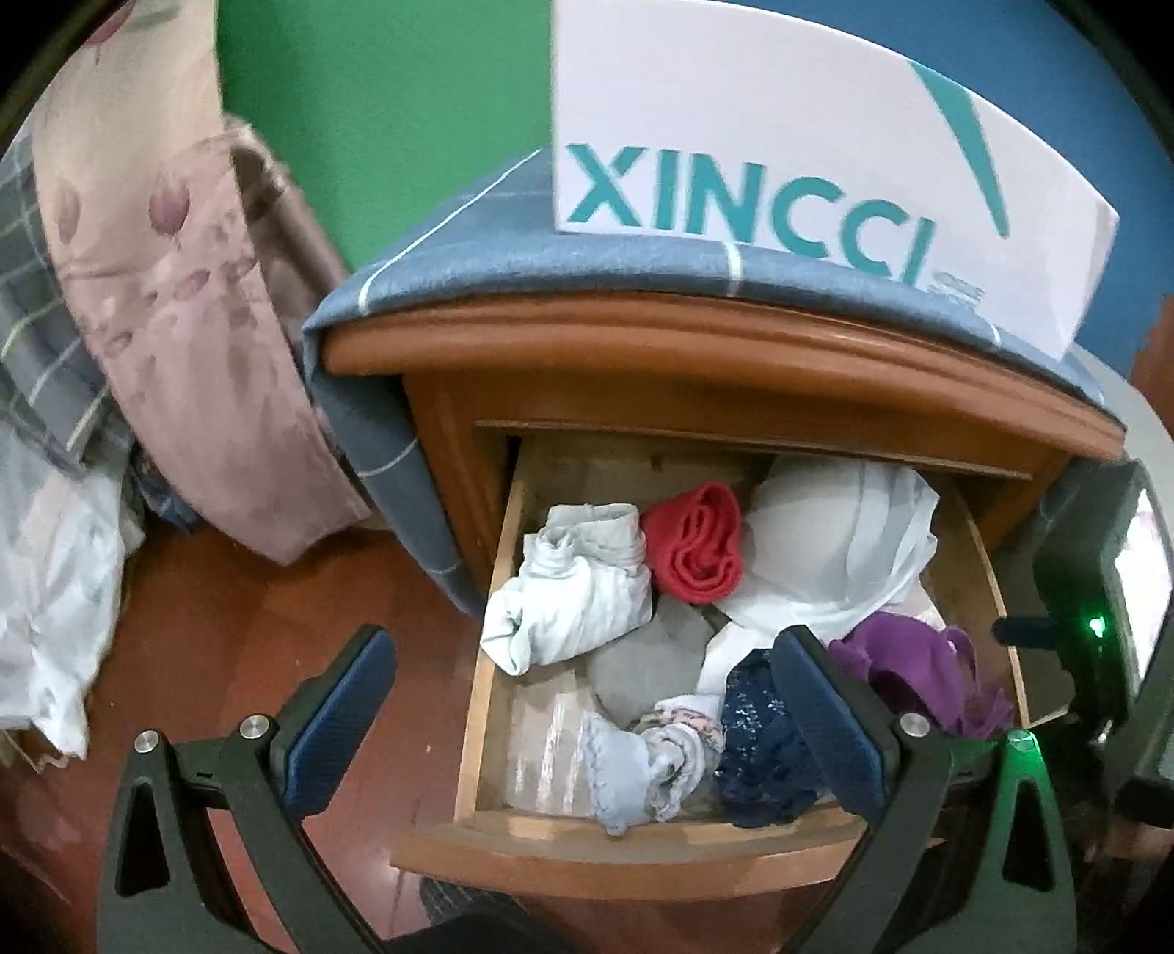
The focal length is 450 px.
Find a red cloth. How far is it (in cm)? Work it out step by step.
Location: (690, 531)
Opposite edges: (686, 493), (703, 603)
Span in the image = sqrt((703 - 686)^2 + (603 - 493)^2) = 111 px
Real span ≈ 5.4 cm
Depth = focal length * real span / span in the image = 450 * 5.4 / 111 = 21.9 cm
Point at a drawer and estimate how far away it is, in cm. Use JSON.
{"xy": [776, 859], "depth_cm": 11.7}
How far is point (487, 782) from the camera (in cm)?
18.7
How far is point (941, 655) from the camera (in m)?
0.16
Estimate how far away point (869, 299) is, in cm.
12.4
